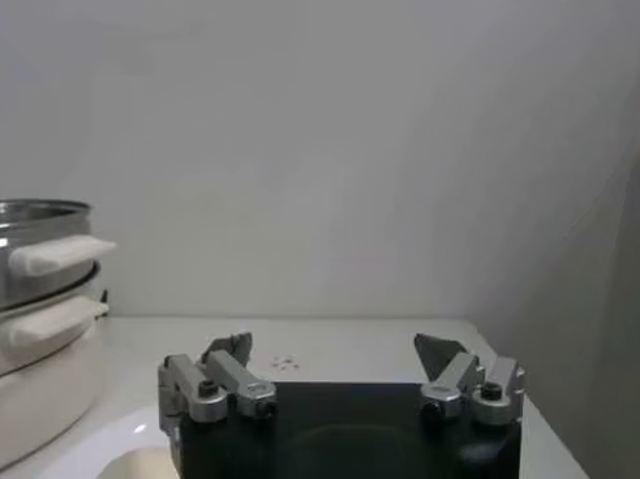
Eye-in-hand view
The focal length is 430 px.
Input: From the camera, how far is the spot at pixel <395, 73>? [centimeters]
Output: The spot at pixel <395, 73> sits about 62.1 centimeters away.
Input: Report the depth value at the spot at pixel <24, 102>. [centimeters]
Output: About 66.8 centimeters from the camera.
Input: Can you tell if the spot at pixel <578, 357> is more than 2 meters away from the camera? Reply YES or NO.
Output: NO
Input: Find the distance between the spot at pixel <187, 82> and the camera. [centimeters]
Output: Depth: 64.6 centimeters.
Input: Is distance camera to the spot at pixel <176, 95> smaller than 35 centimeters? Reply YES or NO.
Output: NO
